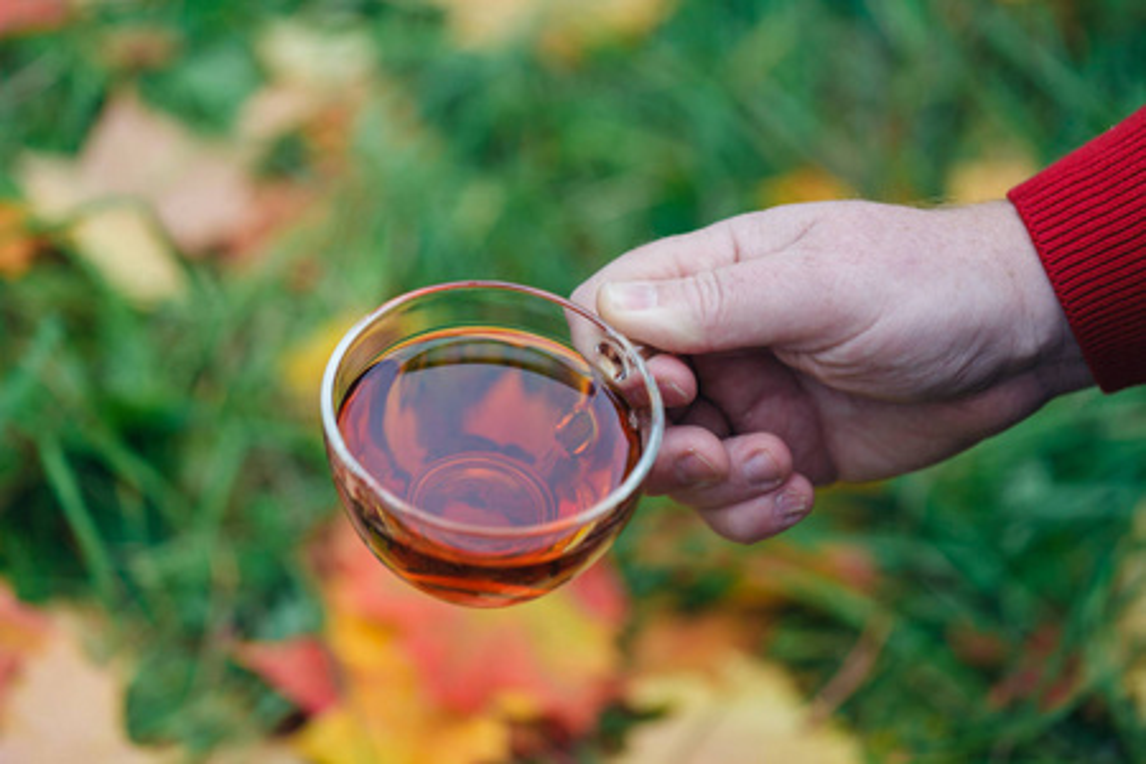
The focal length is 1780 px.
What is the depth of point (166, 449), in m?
0.677
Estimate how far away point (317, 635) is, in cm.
62.2
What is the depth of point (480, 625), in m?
0.593
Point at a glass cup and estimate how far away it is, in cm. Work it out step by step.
Location: (487, 439)
Opposite edges: (322, 401), (648, 472)
Apparent size = sqrt((648 - 322)**2 + (472 - 401)**2) = 334 px
Actual size ~ 9.2 cm
Distance = focal length * actual size / apparent size = 1780 * 9.2 / 334 = 49.0 cm
